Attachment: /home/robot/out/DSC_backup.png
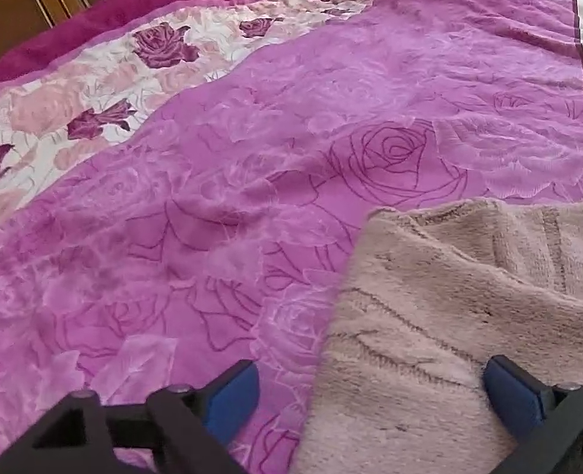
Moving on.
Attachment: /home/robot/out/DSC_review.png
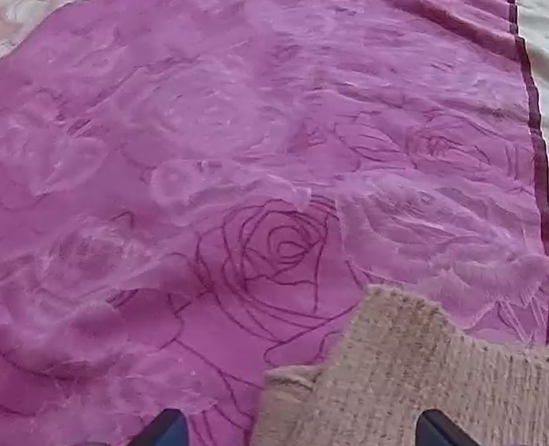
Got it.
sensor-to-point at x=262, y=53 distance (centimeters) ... 45
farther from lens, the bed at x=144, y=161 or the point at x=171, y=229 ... bed at x=144, y=161
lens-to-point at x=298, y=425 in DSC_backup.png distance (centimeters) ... 14
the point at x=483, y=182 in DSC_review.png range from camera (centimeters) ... 34
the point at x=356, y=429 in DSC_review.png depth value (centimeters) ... 19
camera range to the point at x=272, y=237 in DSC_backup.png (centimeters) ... 22
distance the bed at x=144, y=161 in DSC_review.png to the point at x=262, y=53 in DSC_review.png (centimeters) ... 17
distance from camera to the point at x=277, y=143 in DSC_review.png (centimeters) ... 35
